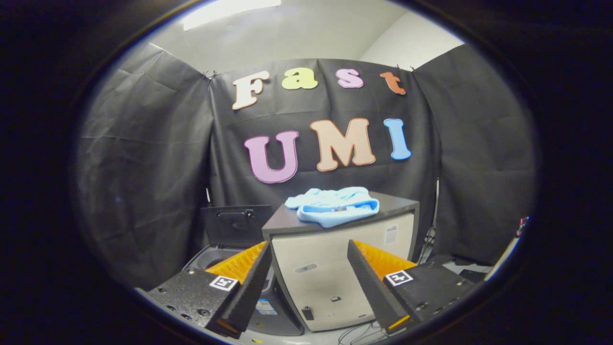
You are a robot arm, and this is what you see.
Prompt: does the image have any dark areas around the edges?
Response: Yes, the fisheye lens leaves the corners and sides completely black around a rounded view.

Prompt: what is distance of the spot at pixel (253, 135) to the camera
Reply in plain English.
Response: Roughly 0.796 m from the viewpoint.

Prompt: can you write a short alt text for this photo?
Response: A fisheye view of a two-jawed gripper facing a cabinet with light blue fabric on top, in front of black curtains with colorful letters.

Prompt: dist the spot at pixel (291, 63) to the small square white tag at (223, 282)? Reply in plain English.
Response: I get 1.246 m.

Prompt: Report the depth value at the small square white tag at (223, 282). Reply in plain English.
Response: It's about 0.057 m away.

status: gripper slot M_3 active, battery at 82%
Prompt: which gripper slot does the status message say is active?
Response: slot M_3

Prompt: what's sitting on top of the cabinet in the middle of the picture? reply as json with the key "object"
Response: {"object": "crumpled light blue cloth"}

